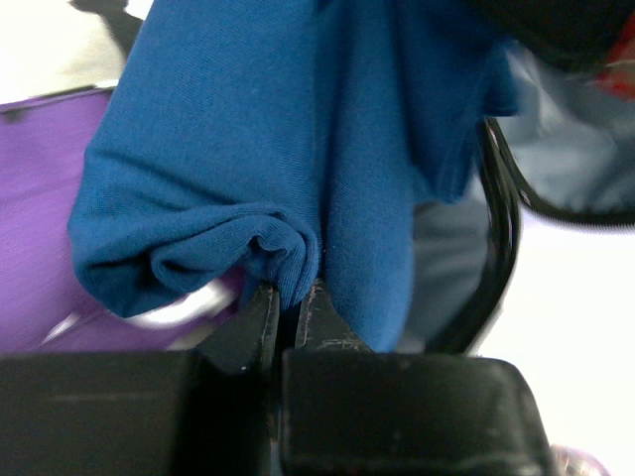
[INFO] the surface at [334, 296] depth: 12.7 cm
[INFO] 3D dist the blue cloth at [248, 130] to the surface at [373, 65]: 4.8 cm
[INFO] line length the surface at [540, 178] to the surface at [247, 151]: 28.1 cm
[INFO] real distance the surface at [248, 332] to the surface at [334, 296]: 4.4 cm
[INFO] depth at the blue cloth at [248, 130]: 12.3 cm
